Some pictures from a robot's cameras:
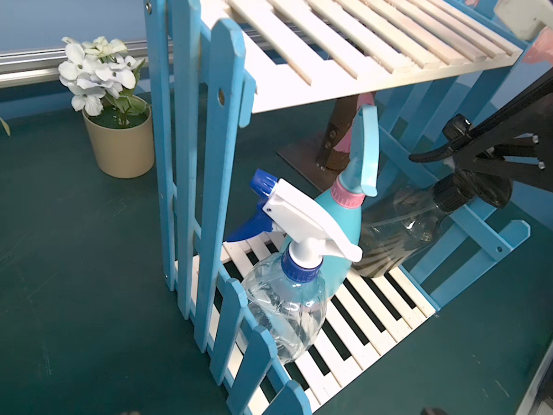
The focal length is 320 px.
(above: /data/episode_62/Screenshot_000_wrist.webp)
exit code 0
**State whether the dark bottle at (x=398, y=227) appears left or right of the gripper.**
Right, I think.

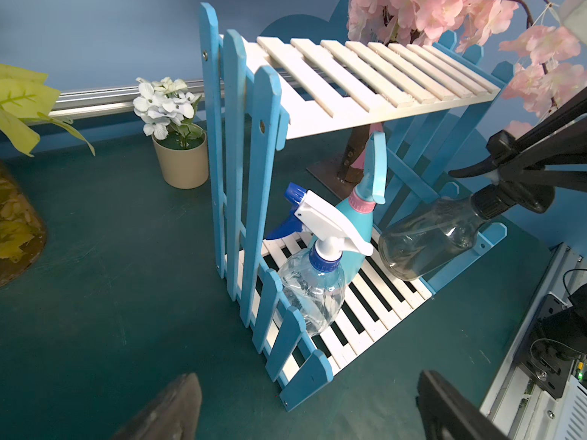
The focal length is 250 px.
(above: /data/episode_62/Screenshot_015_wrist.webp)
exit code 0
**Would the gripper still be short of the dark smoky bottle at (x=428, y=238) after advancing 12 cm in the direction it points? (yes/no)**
yes

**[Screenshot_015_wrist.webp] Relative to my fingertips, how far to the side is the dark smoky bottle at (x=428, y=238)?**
14.9 cm to the right to line up with the dark smoky bottle at (x=428, y=238).

